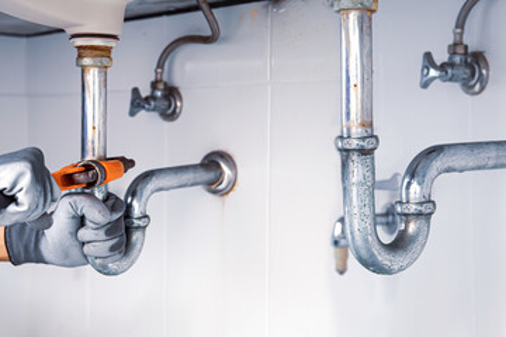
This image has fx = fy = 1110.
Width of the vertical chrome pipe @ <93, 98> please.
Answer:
0.03m or so.
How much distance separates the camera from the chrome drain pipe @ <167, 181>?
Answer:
About 1.40m from the camera.
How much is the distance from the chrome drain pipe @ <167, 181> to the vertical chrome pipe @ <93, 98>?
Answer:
About 0.14m apart.
